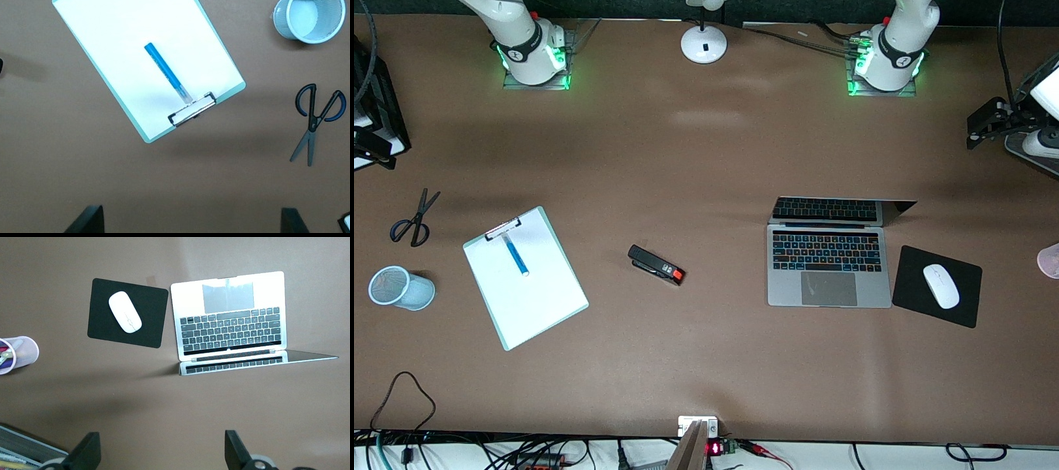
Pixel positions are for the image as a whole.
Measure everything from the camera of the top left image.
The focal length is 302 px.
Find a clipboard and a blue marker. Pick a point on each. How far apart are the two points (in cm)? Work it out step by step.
Clipboard: pixel (119, 5), depth ≈ 52.7 cm
Blue marker: pixel (163, 67), depth ≈ 53.8 cm
Difference in the image plane ≈ 13.3 cm
Depth difference = 53.8 − 52.7 = 1.1 cm
Total distance = √(difference in the image plane² + depth difference²) = √(13.3² + 1.1²) = 13.3 cm
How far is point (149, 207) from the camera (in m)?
0.607
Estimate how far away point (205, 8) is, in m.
0.534
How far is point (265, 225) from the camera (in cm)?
62.2
